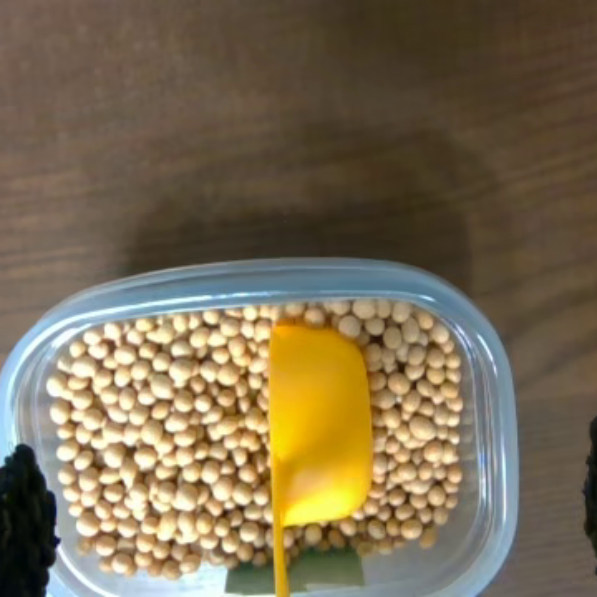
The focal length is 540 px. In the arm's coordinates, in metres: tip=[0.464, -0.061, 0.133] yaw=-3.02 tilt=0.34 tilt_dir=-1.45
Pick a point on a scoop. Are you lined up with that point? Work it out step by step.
Scoop: pixel (319, 387)
Where the gripper would land: (302, 390)
Offset right in the picture ~ 0.005 m
Offset up in the picture ~ 0.000 m
Picture right, in the arm's axes = (cos(yaw), sin(yaw)) = (cos(-3.02), sin(-3.02)) = (-0.993, -0.121)
Picture up, in the arm's axes = (-sin(yaw), cos(yaw)) = (0.121, -0.993)
Move = offset right * picture right + offset up * picture up = 0.005 * (-0.993, -0.121) + 0.000 * (0.121, -0.993) = (-0.005, -0.001) m
Target = tip + move = (0.464, -0.061) + (-0.005, -0.001) = (0.459, -0.062) m
Length of the move = sqrt((-0.005)**2 + (-0.001)**2) = 0.005 m
Lined up (within 0.02 m)? 0.005 < 0.02, so yes
